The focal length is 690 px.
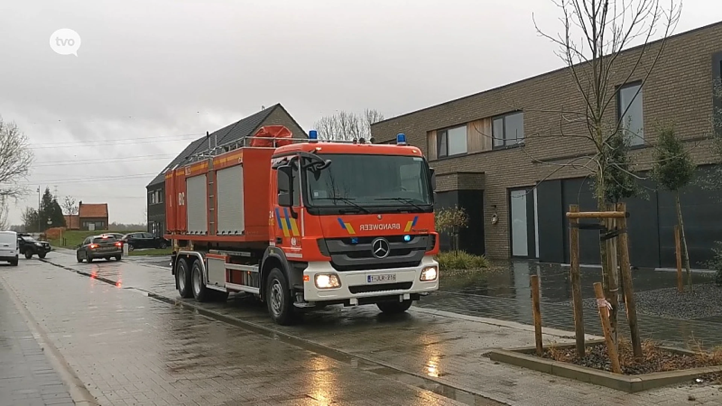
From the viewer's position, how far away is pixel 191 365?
834cm

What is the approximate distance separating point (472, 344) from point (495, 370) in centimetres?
159

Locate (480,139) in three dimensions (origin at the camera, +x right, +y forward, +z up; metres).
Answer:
(4.52, 26.33, 2.42)

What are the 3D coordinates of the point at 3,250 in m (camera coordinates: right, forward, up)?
(-18.18, 35.19, -2.44)

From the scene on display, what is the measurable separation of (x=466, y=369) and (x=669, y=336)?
10.0ft

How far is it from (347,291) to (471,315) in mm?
2370

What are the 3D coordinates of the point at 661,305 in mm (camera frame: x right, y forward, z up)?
(4964, 11438, -1686)

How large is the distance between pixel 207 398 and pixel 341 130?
5542 cm

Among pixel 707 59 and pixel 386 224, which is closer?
pixel 386 224

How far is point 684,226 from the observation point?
58.1ft

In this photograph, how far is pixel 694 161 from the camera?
15055 mm

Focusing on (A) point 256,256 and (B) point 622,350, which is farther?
(A) point 256,256

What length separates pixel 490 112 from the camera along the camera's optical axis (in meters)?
25.5

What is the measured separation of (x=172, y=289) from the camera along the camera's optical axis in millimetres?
19219

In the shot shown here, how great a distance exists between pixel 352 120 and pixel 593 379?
182 ft

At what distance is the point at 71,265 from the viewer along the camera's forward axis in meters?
34.4

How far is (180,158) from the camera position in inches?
2525

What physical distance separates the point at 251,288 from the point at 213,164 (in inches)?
108

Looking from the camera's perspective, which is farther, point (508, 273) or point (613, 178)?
point (508, 273)

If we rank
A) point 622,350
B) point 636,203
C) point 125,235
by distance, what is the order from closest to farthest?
point 622,350 → point 636,203 → point 125,235

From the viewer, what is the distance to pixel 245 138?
12648 millimetres

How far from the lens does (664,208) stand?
722 inches

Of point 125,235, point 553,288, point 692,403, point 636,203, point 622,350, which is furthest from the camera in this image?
point 125,235
